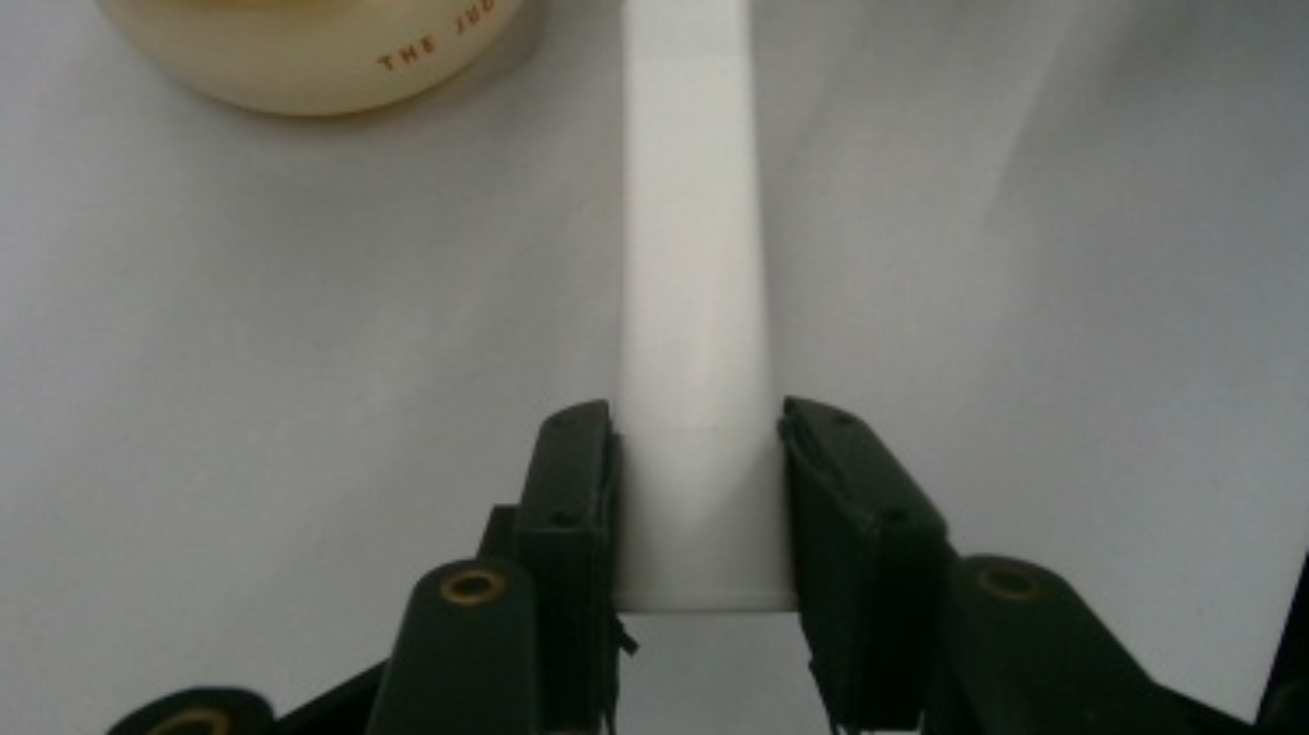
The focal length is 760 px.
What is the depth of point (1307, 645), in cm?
14.7
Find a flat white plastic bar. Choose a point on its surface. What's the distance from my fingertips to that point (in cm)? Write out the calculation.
Where the fingertips would meet: pixel (685, 470), depth ≈ 11.4 cm
Flat white plastic bar: pixel (694, 316), depth ≈ 8.5 cm
Forward = object depth - fingertip depth = 8.5 - 11.4 = -2.9 cm
Right of the fingertips ≈ -0.1 cm
Down from the fingertips ≈ -1.9 cm
Total distance = √(forward² + right² + down²) = √((-2.9)² + (-0.1)² + (-1.9)²) = 3.5 cm
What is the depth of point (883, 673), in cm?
7.2
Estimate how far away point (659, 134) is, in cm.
9.2
